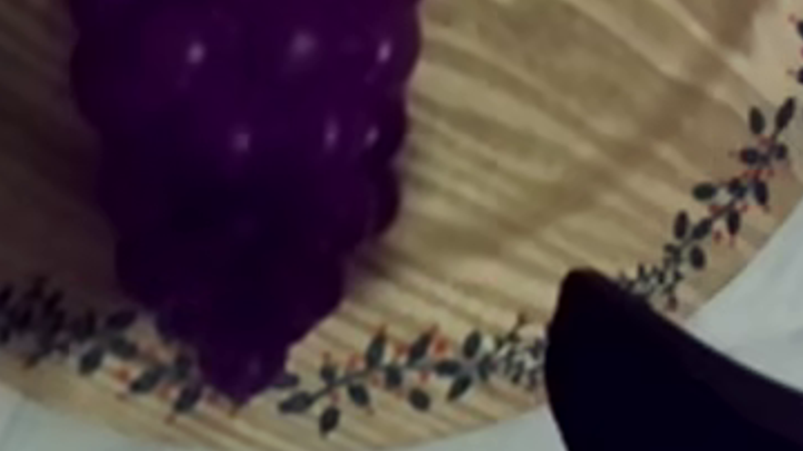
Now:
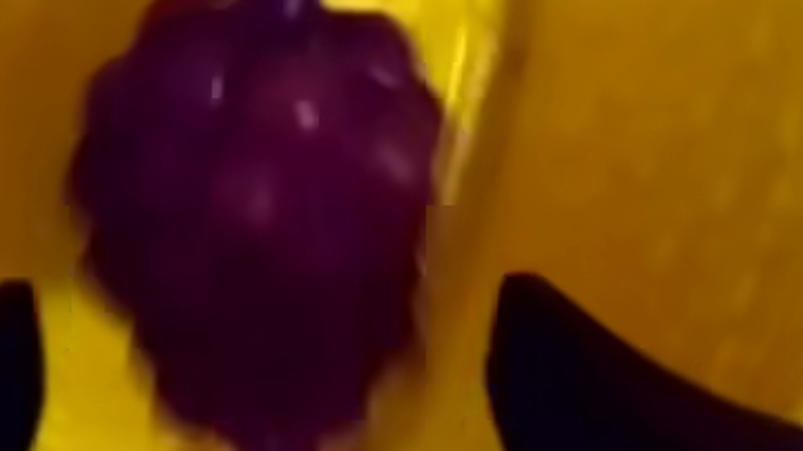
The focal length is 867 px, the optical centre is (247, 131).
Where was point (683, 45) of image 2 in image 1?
out of view
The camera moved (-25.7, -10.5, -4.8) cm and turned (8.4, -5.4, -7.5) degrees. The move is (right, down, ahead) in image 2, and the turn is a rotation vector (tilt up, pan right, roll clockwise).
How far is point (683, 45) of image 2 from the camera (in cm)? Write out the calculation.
Same point in image 1: out of view, so can't triangulate
Estimated depth: about 16.3 cm
